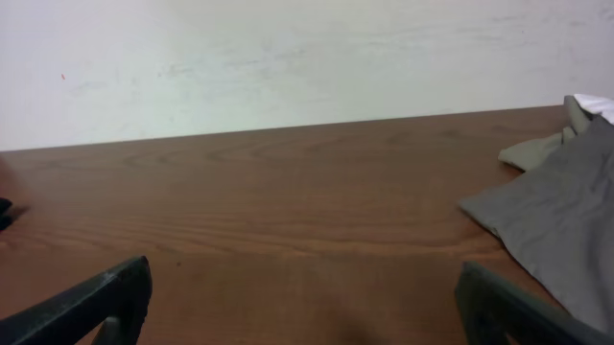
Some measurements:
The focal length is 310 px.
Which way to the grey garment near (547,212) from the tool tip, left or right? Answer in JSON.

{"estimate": "right"}

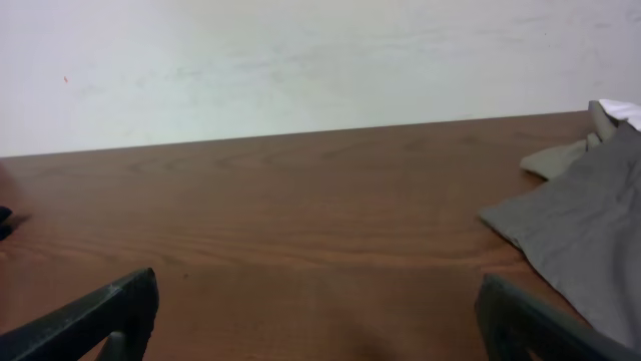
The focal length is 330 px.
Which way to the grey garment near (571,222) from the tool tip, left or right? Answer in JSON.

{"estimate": "right"}

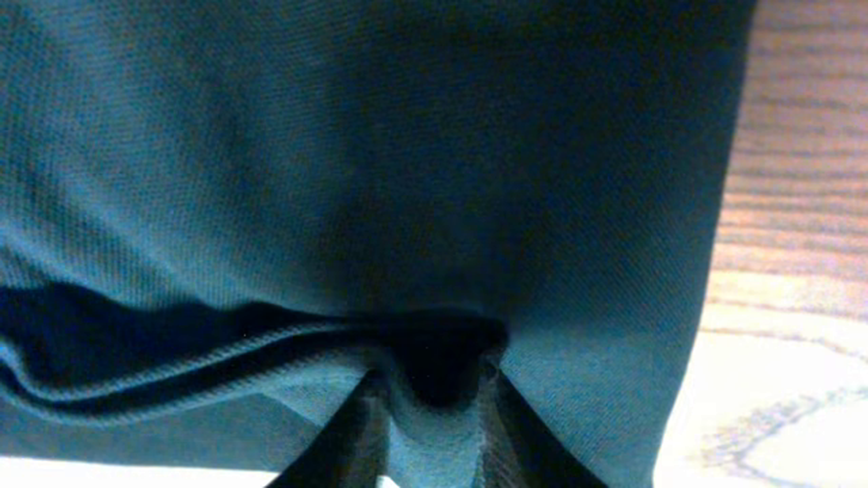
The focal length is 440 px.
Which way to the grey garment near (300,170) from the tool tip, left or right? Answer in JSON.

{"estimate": "left"}

